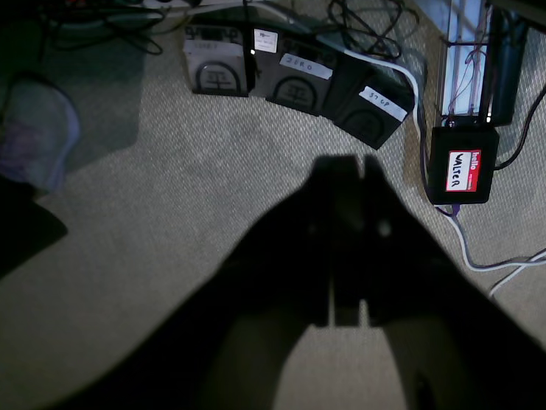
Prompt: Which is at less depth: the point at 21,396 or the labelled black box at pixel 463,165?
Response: It looks like the labelled black box at pixel 463,165 is nearer.

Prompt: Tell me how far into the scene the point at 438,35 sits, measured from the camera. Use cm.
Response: Its depth is about 51.0 cm.

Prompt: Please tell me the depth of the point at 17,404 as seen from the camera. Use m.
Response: Looks like 1.177 m.

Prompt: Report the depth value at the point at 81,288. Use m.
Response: 0.900 m or so.

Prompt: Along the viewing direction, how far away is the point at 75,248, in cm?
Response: The depth is 84.0 cm.

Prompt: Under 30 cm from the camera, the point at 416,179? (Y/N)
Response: N

